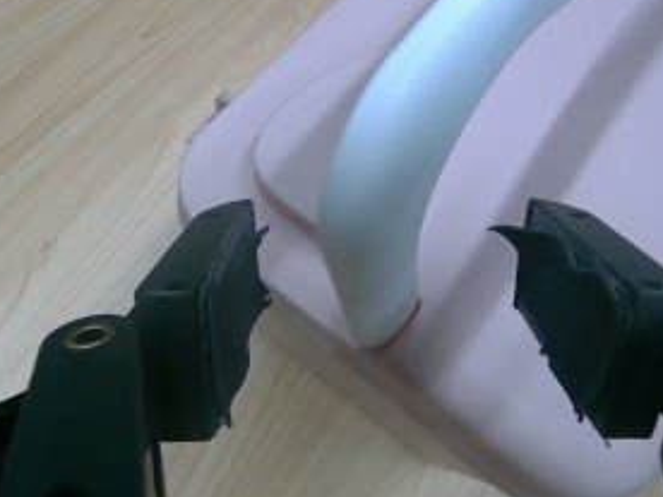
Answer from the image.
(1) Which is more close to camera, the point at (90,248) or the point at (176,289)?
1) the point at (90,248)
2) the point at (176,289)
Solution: 2) the point at (176,289)
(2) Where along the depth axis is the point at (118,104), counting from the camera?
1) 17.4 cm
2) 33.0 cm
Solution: 2) 33.0 cm
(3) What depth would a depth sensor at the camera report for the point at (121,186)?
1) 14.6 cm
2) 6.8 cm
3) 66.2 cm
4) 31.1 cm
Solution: 4) 31.1 cm
